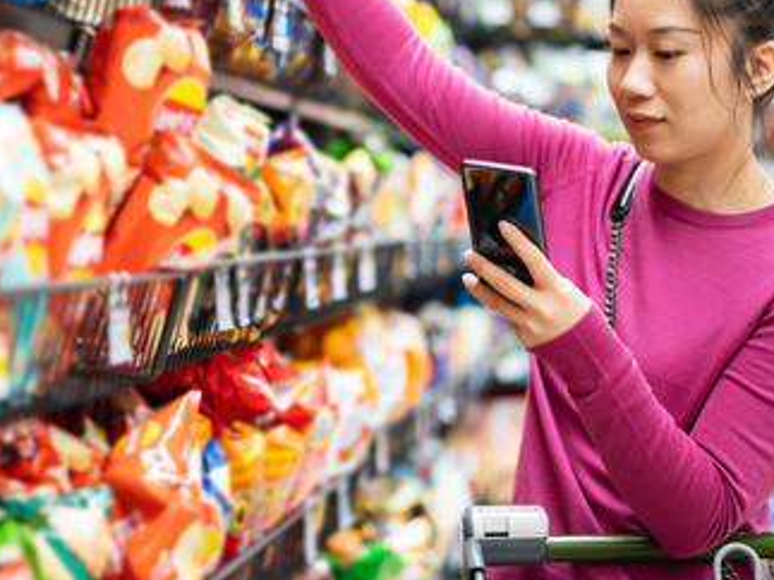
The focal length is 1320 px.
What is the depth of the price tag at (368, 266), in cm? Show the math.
Edges: (367, 245), (367, 292)
Physical size ≈ 8.5 cm
Size in the image = 292 − 245 = 47 px
Depth = focal length × physical size ÷ size in the image = 1320 × 8.5 ÷ 47 = 238.7 cm
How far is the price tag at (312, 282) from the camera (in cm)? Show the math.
Edges: (309, 256), (312, 309)
Physical size ≈ 7.9 cm
Size in the image = √((312 − 309)² + (309 − 256)²) = 53 px
Depth = focal length × physical size ÷ size in the image = 1320 × 7.9 ÷ 53 = 196.8 cm
